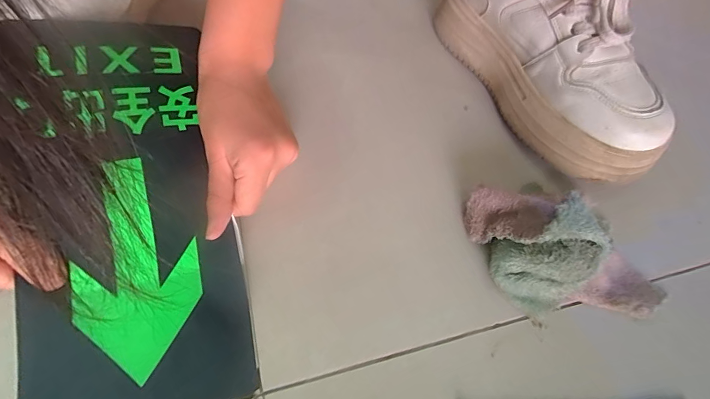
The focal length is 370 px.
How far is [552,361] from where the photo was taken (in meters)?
0.25

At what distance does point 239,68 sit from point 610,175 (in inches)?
11.32

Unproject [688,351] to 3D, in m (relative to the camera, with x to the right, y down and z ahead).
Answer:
(0.278, 0.127, 0.309)

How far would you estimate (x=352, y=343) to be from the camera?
0.25 metres

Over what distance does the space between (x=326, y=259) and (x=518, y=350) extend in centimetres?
14.6

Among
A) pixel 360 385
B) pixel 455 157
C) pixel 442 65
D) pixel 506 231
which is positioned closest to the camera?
pixel 360 385

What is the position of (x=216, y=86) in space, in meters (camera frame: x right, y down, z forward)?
(-0.095, -0.078, 0.255)

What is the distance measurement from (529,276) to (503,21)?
21.8 centimetres

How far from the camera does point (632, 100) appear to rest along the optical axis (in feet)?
0.88

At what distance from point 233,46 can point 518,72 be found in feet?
0.78

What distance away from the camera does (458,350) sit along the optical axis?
0.25 metres

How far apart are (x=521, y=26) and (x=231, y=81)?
0.780 feet

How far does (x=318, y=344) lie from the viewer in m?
0.25

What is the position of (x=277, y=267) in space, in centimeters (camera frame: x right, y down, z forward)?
(-5.7, 5.0, 27.2)

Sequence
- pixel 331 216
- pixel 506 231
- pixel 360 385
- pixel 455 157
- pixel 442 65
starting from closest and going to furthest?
1. pixel 360 385
2. pixel 506 231
3. pixel 331 216
4. pixel 455 157
5. pixel 442 65

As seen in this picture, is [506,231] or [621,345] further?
[621,345]

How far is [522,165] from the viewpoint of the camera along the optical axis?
1.070 ft

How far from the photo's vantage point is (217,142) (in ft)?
0.84

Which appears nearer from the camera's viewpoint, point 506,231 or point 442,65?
point 506,231

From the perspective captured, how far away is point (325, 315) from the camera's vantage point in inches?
10.15

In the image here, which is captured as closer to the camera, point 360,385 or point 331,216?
point 360,385

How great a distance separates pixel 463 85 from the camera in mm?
376

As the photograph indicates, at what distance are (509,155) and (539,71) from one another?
0.237 feet
